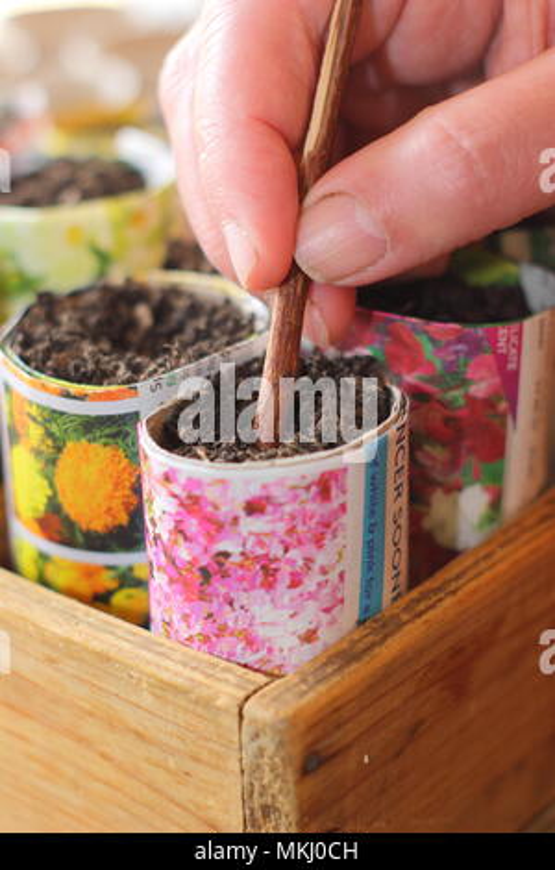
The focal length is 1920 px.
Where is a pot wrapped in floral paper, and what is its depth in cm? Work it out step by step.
Pixel: (276, 519)
Edge pixels: (209, 652), (354, 360)
Apparent size = √((354 - 209)² + (652 - 360)²) = 326 px
Physical size ≈ 6.3 cm
Depth = focal length × physical size / apparent size = 1920 × 6.3 / 326 = 37.1 cm
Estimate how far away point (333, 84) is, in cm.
37.4
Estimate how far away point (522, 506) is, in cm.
42.7
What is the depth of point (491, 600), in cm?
40.1
